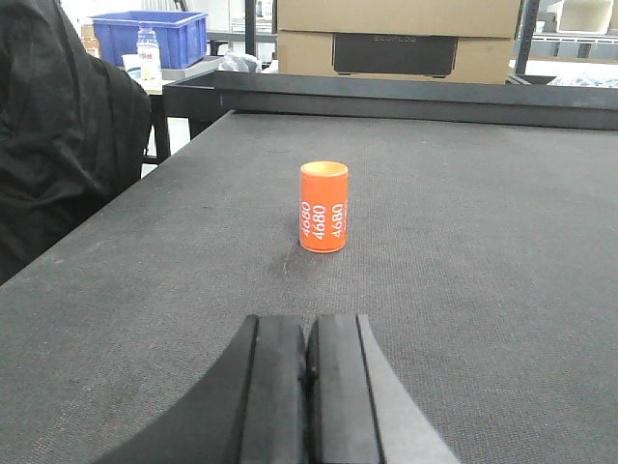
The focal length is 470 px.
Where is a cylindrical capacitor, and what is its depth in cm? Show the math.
Location: (324, 206)
Endpoints: (300, 206), (347, 207)
Size in pixels = √((347 - 300)² + (207 - 206)²) = 47 px
Actual size ≈ 4.3 cm
Distance = focal length × actual size / size in pixels = 470 × 4.3 / 47 = 43.0 cm
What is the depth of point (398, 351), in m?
0.336
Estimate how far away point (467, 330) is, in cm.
36.0
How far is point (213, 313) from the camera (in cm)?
36.8
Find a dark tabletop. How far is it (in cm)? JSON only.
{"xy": [502, 290], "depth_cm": 41.2}
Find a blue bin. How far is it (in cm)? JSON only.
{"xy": [183, 37], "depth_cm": 143.0}
